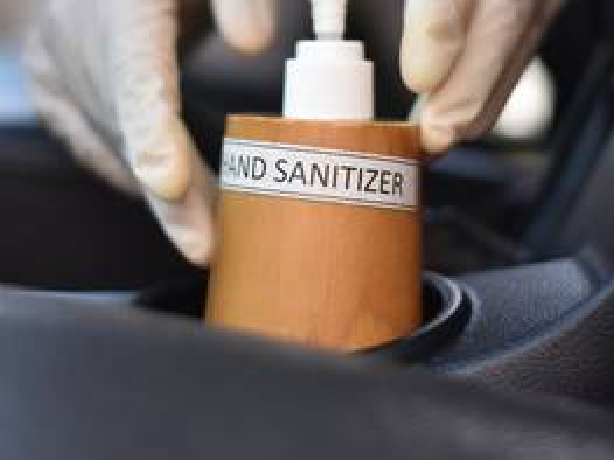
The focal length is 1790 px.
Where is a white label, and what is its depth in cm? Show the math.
Pixel: (321, 173)
Edge pixels: (222, 162), (419, 185)
Size in pixels = √((419 - 222)² + (185 - 162)²) = 198 px
True size ≈ 6.6 cm
Distance from the camera = focal length · true size / size in pixels = 1790 · 6.6 / 198 = 59.7 cm
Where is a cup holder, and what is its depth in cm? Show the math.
Pixel: (400, 351)
Edge pixels: (134, 300), (463, 323)
Size in pixels = √((463 - 134)² + (323 - 300)²) = 330 px
True size ≈ 11.8 cm
Distance from the camera = focal length · true size / size in pixels = 1790 · 11.8 / 330 = 64.0 cm
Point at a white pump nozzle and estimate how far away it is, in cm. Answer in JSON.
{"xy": [325, 57], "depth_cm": 61.4}
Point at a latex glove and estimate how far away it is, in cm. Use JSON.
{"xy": [143, 24], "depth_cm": 77.2}
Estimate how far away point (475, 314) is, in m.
0.634
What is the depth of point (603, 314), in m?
0.588
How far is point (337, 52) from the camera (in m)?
0.615
